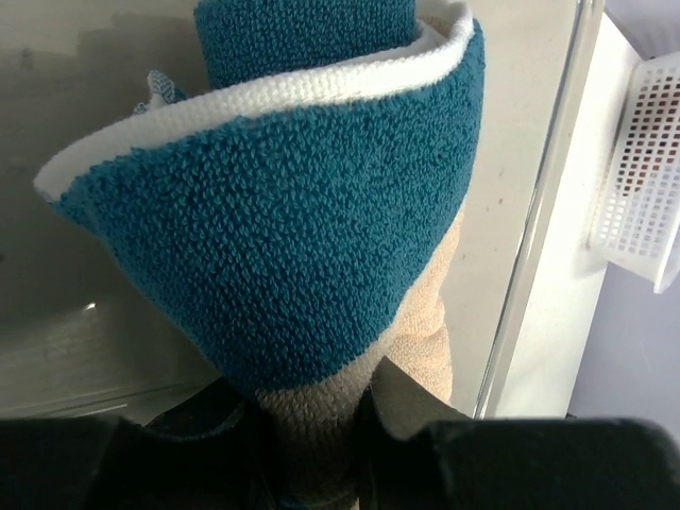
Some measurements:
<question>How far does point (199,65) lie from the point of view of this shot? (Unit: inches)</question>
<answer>6.1 in.</answer>
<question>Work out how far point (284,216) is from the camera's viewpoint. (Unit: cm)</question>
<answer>6.6 cm.</answer>
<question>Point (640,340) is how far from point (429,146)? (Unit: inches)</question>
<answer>37.1 in.</answer>
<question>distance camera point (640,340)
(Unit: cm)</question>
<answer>81.0 cm.</answer>
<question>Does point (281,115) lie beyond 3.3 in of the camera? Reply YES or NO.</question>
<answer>NO.</answer>
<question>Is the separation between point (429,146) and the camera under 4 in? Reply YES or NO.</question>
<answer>YES.</answer>
